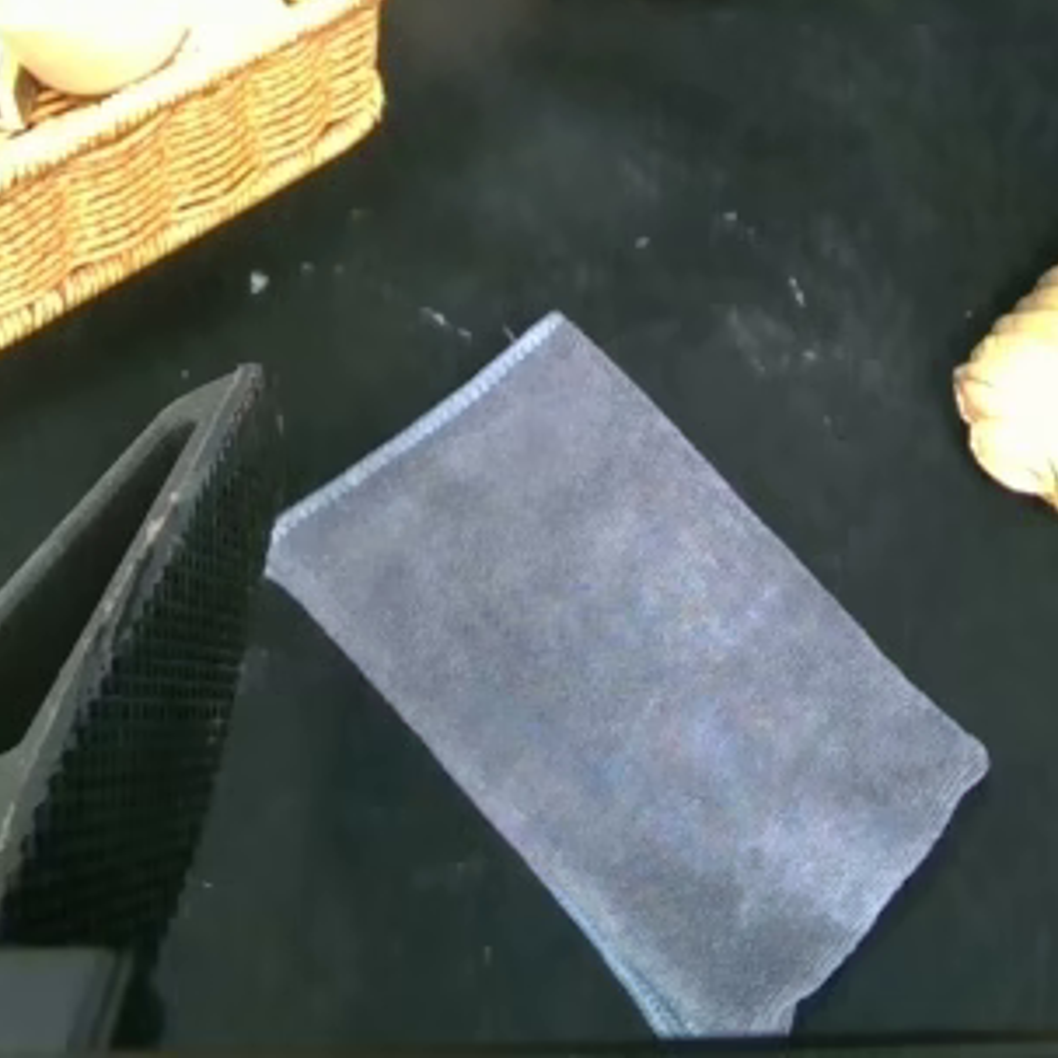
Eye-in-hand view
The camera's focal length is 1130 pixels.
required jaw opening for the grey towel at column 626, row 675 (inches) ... 4.5
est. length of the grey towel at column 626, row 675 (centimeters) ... 17.9
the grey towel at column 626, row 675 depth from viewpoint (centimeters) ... 29.8
